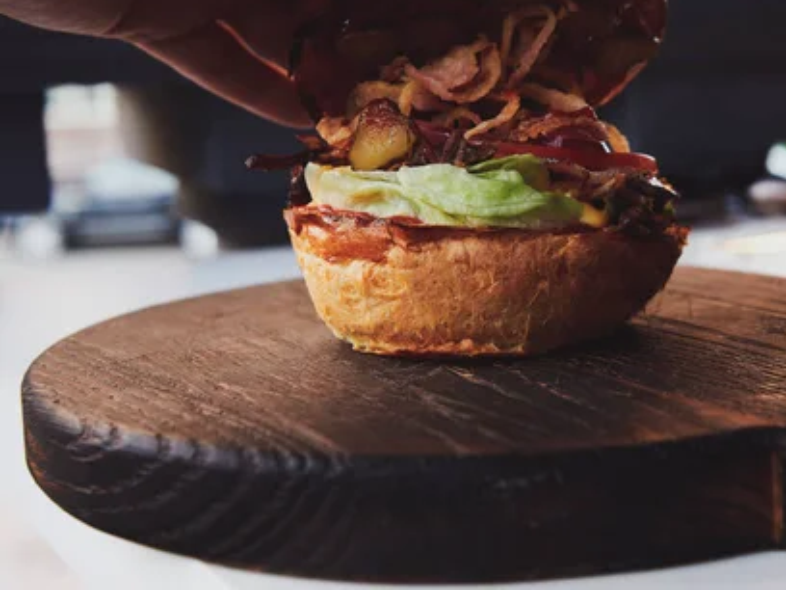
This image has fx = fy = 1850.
1. Report the depth value at the hamburger at <478, 130>.
54.8 cm
2. Longest side of the bottom bun at <471, 282> — how long?
10.3 cm
3. Camera-wise, the bottom bun at <471, 282> or the round wooden board at <455, 432>, which is closer?
the round wooden board
